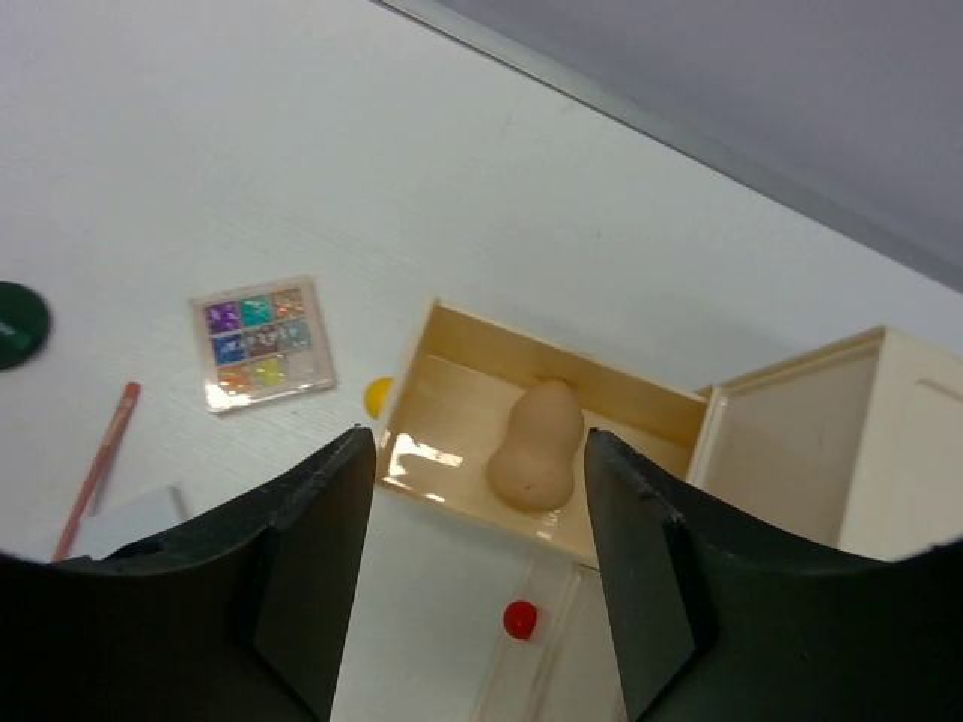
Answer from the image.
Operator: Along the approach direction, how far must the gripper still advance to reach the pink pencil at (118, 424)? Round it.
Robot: 10 centimeters
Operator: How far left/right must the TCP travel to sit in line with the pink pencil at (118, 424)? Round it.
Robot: 20 centimeters left
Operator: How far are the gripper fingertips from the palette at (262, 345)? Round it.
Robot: 24 centimeters
